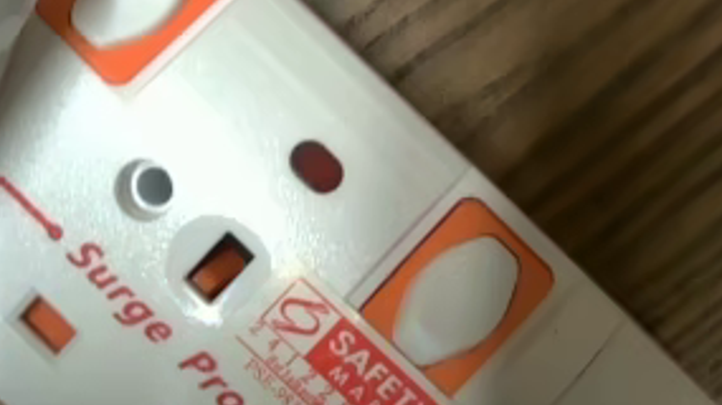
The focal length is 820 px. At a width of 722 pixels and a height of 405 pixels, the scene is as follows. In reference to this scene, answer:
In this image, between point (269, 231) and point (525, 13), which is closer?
point (269, 231)

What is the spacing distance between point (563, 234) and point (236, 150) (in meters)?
0.051

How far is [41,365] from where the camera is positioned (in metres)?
0.103

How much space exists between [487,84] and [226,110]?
41 millimetres

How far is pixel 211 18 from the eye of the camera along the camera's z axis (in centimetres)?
10.0

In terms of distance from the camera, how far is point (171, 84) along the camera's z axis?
9.8cm

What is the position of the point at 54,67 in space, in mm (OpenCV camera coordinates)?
(-37, -16, 98)

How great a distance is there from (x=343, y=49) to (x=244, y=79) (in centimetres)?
1.3

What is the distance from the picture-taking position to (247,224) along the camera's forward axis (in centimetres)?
9.9

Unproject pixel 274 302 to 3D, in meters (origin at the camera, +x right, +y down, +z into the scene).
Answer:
(-0.011, 0.012, 0.099)

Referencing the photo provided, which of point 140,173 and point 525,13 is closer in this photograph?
point 140,173

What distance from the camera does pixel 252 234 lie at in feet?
0.325

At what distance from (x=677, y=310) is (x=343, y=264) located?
0.054 metres

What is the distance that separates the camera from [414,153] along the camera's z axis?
0.101 metres

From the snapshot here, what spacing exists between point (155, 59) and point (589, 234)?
0.215 ft

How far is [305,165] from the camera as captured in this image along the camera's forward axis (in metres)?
0.099

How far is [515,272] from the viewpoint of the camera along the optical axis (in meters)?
0.101

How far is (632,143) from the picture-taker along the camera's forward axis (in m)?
0.120

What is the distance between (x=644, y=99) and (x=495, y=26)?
2.3 centimetres

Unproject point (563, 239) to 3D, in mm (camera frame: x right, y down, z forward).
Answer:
(29, 5, 122)
